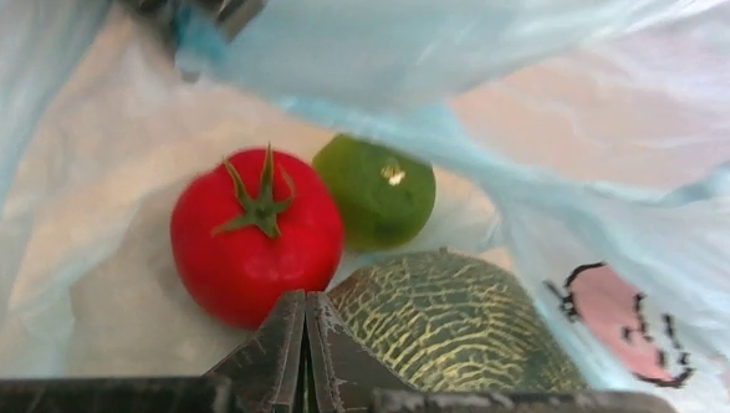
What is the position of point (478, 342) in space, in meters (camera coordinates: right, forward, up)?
(0.037, 0.183, -0.045)

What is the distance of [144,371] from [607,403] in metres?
0.238

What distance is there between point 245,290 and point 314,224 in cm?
4.2

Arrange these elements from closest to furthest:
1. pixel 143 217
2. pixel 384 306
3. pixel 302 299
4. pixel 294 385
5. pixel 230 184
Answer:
1. pixel 294 385
2. pixel 302 299
3. pixel 384 306
4. pixel 230 184
5. pixel 143 217

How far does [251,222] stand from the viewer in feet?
0.733

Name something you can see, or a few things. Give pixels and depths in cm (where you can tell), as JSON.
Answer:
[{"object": "red tomato", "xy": [255, 239], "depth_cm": 22.3}, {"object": "bag", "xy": [585, 42]}, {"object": "small lime-green fruit", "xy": [383, 193], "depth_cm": 27.1}, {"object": "netted melon", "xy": [453, 321]}]

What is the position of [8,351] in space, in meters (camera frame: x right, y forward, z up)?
(-0.152, 0.214, -0.062)

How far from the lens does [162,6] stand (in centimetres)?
8.9

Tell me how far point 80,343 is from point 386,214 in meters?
0.155

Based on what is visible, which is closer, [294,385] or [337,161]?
[294,385]

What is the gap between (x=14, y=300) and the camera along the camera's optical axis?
22.4 centimetres

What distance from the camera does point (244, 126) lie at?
0.331m

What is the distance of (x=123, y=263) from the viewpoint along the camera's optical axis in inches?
10.02

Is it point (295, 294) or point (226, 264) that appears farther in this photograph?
point (226, 264)

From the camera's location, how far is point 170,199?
28.3 centimetres

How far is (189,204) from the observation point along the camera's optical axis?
0.230m

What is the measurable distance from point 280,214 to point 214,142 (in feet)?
0.354

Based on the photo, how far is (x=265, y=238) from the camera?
22.4 cm
